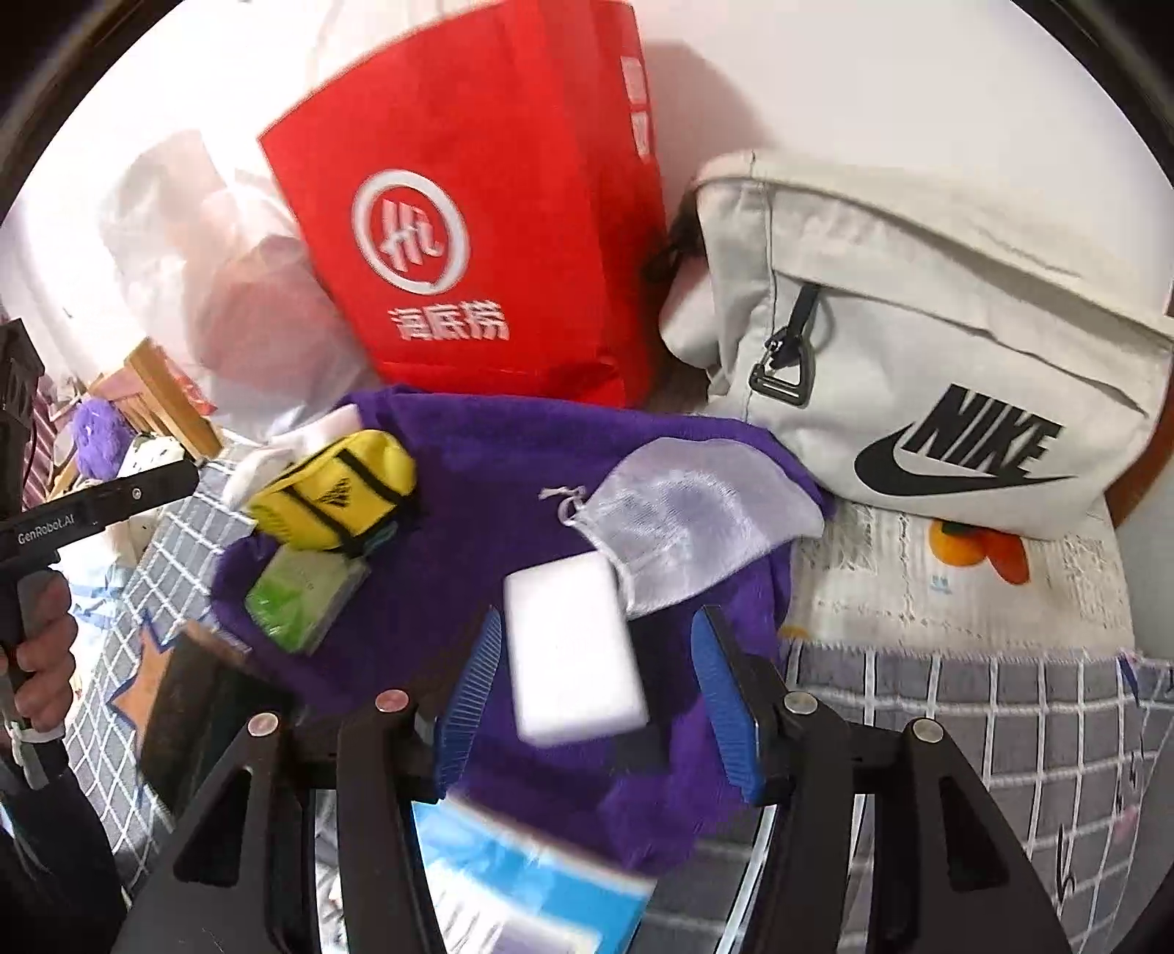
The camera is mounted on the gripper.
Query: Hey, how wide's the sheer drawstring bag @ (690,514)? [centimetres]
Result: 9.3
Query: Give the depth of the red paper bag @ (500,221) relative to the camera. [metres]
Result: 0.193
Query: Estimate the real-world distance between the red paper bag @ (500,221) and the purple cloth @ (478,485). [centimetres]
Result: 16.4
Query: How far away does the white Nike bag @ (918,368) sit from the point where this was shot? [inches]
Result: 6.4
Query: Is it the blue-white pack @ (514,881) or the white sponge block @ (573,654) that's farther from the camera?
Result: white sponge block
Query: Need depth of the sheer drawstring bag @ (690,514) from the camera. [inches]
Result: 7.7
